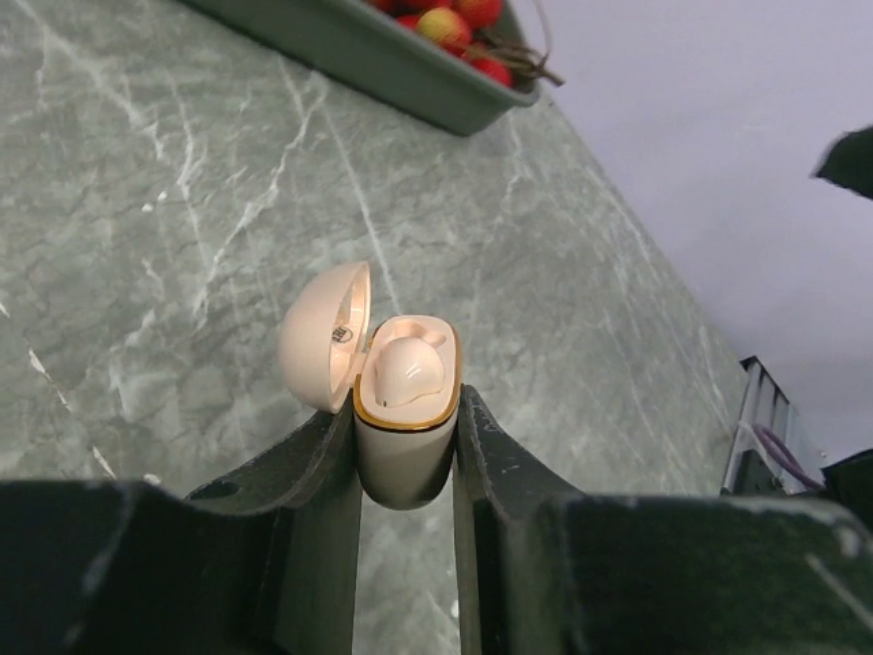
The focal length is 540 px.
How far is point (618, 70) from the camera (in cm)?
62.1
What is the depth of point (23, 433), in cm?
17.1
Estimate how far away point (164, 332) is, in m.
0.215
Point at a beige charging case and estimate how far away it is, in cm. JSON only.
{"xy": [404, 401], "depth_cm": 10.8}
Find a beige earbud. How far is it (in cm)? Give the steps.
Position in the image: (411, 371)
Endpoints: (375, 371), (444, 371)
Apparent size = 444 - 375 = 69 px
Real size ≈ 1.4 cm
Distance = focal length * real size / apparent size = 540 * 1.4 / 69 = 11.0 cm
